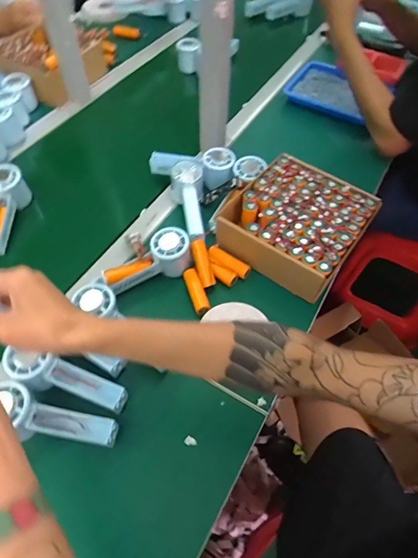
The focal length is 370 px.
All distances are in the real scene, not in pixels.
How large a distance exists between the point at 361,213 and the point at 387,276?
0.616 meters

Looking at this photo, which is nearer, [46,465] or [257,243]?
[46,465]

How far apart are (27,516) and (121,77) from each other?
88.0cm

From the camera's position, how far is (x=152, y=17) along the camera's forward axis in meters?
1.007

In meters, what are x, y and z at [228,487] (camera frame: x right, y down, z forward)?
(0.025, 0.274, 0.487)

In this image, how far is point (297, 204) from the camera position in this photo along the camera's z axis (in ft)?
1.875

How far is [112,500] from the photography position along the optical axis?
0.459 metres

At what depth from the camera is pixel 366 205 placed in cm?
57.3

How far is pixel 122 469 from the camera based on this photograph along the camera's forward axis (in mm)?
475

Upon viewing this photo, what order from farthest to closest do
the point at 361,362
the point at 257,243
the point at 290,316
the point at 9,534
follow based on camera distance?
1. the point at 290,316
2. the point at 257,243
3. the point at 361,362
4. the point at 9,534

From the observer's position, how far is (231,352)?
0.352 metres

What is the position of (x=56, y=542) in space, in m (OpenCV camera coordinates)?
(-0.111, 0.191, 0.269)

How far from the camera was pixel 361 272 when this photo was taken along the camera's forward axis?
1.118 meters

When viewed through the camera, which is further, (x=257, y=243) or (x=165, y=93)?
(x=165, y=93)

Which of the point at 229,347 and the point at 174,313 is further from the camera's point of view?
the point at 174,313

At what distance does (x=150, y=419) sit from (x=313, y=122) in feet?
2.341

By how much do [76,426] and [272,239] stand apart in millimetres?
350

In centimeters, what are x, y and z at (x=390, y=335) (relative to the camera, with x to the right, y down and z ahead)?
(53.6, 16.7, 109.4)

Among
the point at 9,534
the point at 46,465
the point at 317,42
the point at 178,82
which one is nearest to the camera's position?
the point at 9,534

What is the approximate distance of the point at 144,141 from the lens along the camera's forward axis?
1157 mm

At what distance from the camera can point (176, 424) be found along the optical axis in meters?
0.499

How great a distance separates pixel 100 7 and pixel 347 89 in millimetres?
748

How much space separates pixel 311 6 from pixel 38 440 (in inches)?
50.86
